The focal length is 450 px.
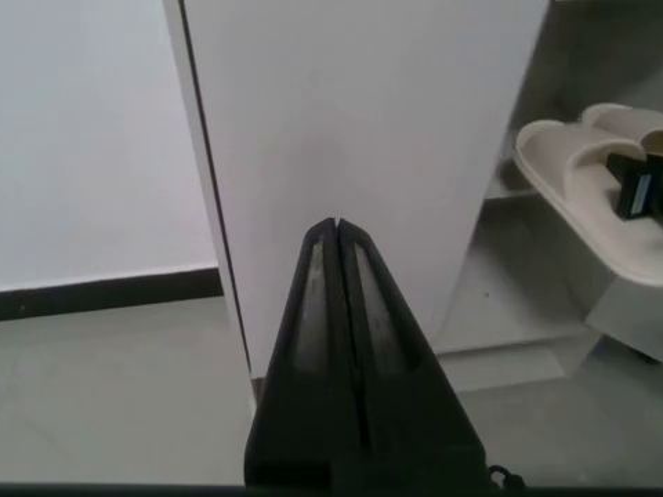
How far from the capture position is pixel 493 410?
625 millimetres

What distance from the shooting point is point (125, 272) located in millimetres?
650

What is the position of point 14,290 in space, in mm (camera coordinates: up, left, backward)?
(-62, 467, -628)

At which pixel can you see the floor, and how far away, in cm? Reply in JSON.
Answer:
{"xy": [40, 401], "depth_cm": 59.1}

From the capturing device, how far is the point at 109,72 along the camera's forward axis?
47.4 cm

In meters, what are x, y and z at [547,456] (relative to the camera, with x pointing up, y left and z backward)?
(-0.267, -0.276, -0.593)

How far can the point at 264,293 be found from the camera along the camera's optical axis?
0.398 m

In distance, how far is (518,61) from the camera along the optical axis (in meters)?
0.301

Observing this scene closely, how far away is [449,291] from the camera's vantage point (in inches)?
18.00

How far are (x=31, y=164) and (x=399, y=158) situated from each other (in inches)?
18.03

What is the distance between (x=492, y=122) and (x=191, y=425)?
51.0 cm

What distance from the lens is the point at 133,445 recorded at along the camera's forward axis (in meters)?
0.562

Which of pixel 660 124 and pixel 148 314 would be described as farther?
pixel 148 314

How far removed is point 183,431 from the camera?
1.892 ft

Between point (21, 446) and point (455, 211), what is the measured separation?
60.8cm

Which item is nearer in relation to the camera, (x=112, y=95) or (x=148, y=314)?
(x=112, y=95)

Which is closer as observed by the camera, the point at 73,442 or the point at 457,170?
the point at 457,170

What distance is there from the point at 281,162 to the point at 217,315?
431mm
